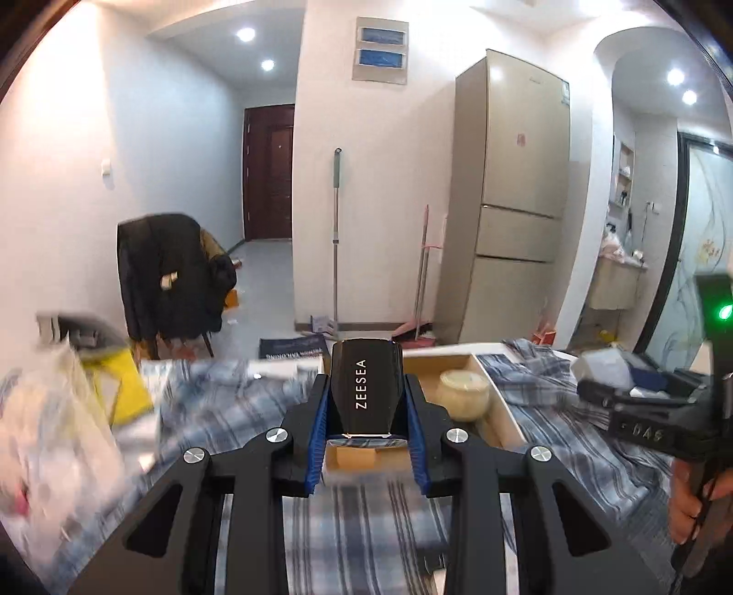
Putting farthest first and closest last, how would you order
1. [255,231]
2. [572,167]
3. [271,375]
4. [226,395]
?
[255,231] > [572,167] > [271,375] > [226,395]

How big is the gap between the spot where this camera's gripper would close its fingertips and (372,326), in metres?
1.823

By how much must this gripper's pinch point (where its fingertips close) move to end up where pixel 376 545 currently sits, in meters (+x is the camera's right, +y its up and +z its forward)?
(0.010, -0.193, 0.070)

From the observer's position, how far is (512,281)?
1.332 m

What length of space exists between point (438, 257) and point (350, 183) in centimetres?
72.2

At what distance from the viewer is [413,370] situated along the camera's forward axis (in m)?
0.421

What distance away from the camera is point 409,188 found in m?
1.550

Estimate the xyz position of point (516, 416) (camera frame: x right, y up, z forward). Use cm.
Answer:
(22.3, -16.0, 35.3)

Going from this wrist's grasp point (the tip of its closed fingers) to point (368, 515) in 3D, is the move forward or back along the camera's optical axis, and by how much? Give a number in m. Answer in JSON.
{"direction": "forward", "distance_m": 0.101}

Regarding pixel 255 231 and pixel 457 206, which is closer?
pixel 457 206

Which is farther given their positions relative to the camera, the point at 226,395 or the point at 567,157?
the point at 567,157

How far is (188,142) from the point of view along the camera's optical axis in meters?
2.016

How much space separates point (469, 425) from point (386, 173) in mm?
1507

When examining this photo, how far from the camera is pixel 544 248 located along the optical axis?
1255mm

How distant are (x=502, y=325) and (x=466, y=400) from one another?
1303 millimetres

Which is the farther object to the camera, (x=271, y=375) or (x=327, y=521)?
(x=271, y=375)

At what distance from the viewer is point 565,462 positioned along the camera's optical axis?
0.861 feet

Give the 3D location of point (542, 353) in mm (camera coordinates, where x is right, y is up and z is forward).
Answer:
(337, -84, 460)

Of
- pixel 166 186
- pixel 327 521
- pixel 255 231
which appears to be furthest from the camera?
pixel 255 231

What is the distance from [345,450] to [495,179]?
1268mm

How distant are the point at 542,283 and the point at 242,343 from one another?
188.0cm

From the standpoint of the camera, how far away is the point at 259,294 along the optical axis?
2.404 metres

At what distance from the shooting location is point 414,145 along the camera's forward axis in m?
1.437

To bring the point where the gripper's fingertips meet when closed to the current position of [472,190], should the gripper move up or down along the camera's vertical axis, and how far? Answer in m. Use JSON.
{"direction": "up", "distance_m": 0.628}

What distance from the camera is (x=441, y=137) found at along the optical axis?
141.5 centimetres

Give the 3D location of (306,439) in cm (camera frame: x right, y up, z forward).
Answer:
(-1.7, -3.8, 7.5)

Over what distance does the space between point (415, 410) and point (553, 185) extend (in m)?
1.521
